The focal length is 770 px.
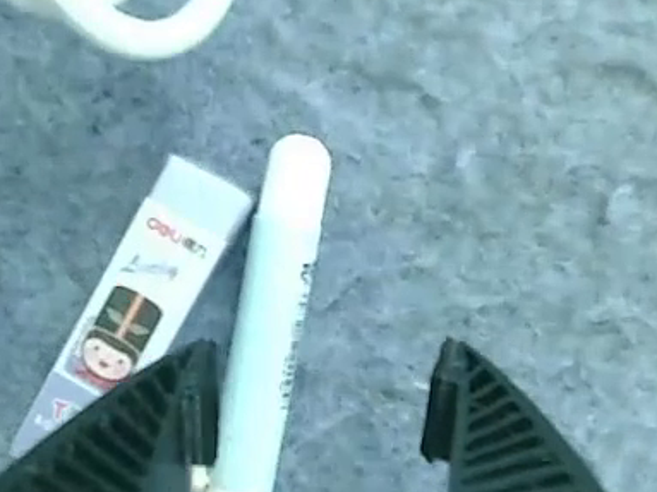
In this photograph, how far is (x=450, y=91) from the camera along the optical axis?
0.140 meters

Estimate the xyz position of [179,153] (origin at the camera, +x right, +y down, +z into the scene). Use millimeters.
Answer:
(-28, -17, 142)

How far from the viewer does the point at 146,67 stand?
14.1cm

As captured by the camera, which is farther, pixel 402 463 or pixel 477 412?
pixel 402 463

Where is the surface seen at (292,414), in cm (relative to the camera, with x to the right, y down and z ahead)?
(-0.7, 3.1, 14.4)

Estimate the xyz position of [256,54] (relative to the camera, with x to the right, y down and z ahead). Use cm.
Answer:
(-1.3, -3.5, 14.0)

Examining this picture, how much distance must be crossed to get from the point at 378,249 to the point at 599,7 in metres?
0.058

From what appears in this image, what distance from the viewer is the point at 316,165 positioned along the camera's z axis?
0.134 m

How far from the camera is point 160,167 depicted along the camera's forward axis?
5.58 inches

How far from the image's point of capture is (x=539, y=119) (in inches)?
5.54

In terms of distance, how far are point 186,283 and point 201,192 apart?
1.5 centimetres

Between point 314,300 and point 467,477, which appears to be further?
point 314,300

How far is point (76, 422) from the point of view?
102 millimetres

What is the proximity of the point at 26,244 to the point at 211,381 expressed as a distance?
0.149ft

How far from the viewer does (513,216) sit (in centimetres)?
14.2

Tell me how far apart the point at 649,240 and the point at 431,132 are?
1.68 inches

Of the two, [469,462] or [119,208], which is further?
[119,208]

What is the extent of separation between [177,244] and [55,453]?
1.65 inches

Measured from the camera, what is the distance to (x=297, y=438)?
0.474 ft

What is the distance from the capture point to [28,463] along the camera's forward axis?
3.69 inches

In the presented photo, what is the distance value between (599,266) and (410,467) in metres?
0.050
